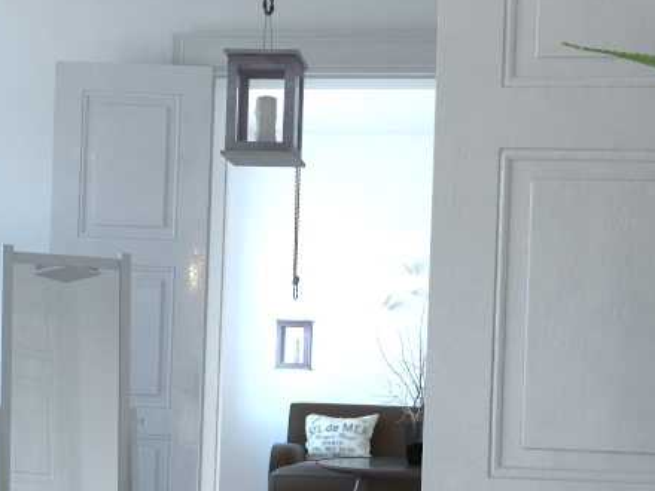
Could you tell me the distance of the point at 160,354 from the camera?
5635 millimetres

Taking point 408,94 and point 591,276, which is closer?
point 591,276

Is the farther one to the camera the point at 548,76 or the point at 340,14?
the point at 340,14

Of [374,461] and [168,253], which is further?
[374,461]

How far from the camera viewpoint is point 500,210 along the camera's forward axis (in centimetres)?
244

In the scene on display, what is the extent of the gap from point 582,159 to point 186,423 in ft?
11.4

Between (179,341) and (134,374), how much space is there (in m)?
0.24

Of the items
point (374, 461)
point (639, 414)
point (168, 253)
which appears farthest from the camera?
point (374, 461)

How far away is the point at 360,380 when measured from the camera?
9.59 metres

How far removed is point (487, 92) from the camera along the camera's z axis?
246cm

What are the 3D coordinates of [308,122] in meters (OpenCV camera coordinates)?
(-0.13, -0.86, 9.44)

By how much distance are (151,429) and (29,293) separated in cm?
95

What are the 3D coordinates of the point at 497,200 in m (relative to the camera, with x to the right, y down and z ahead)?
(0.31, -0.08, 2.44)

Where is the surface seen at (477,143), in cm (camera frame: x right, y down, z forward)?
(28, -19, 246)

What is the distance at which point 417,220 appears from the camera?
9632 millimetres

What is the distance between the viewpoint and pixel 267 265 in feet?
32.1

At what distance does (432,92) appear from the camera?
8.30 m

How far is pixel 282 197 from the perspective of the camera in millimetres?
9824

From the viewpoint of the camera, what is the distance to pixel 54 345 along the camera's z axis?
16.3 feet

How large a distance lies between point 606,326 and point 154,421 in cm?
351

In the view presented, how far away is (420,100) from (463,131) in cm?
612

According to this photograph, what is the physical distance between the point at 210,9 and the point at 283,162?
1919 mm

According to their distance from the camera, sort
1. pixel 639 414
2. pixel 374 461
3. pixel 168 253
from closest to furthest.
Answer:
pixel 639 414 → pixel 168 253 → pixel 374 461
